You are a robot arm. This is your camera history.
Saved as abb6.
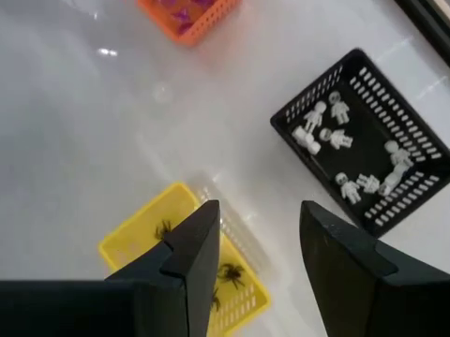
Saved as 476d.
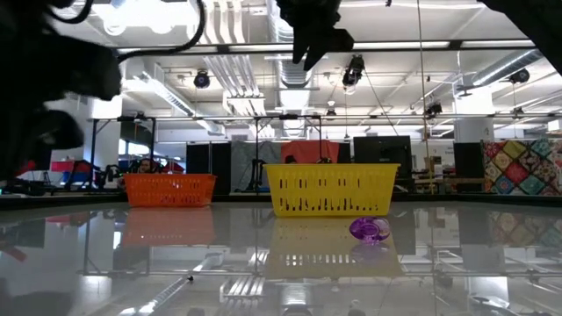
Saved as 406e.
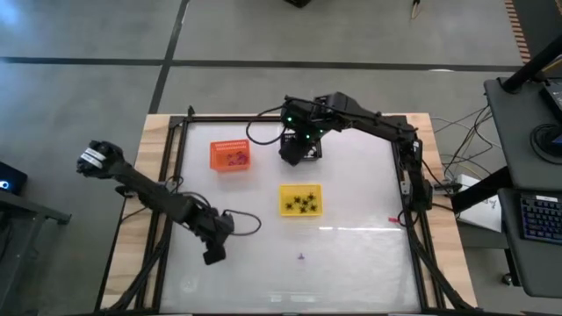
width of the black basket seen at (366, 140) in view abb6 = 15.5 cm
